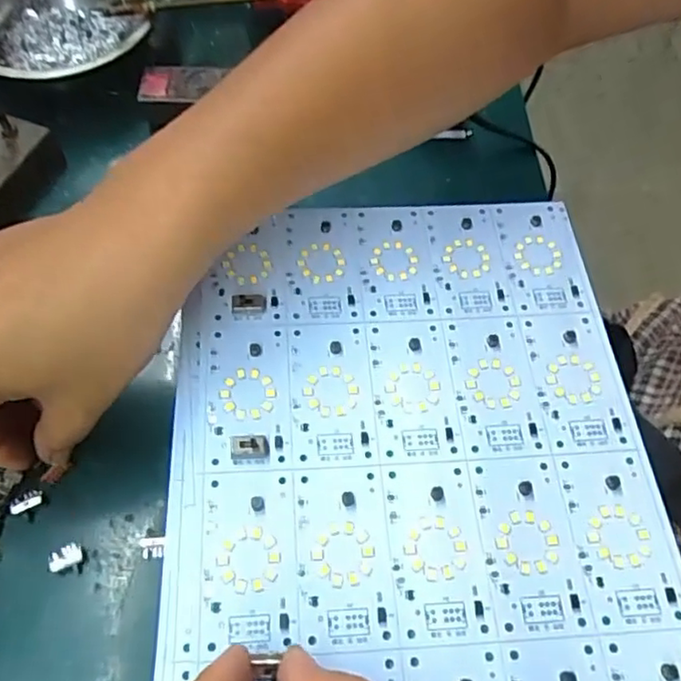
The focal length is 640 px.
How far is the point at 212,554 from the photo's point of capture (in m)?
0.218

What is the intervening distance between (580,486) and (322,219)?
5.93 inches

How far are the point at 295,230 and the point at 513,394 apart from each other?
0.115m

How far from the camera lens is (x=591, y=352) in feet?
0.857

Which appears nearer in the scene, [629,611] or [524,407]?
[629,611]

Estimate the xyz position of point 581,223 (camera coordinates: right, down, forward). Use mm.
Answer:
(542, -263, 1445)

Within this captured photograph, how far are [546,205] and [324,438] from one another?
0.502 ft

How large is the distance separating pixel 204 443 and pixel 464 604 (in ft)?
0.346

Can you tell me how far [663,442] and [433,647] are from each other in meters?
0.141

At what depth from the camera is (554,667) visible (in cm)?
20.8

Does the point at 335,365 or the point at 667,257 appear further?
the point at 667,257

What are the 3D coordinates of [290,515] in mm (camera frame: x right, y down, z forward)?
(-18, 61, 226)

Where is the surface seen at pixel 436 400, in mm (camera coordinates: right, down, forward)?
(37, 23, 249)

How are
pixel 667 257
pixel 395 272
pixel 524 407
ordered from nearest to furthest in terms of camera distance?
pixel 524 407 → pixel 395 272 → pixel 667 257

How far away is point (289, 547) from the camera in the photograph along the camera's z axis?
0.725ft

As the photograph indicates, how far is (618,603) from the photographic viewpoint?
8.55 inches

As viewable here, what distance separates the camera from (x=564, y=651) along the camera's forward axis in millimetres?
210

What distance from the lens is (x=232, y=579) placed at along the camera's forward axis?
0.215 metres

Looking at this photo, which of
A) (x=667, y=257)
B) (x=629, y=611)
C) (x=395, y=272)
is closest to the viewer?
(x=629, y=611)

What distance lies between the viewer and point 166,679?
0.210m

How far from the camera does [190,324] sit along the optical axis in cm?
26.3

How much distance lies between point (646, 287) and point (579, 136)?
17.27 inches

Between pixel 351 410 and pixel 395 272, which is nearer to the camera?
pixel 351 410
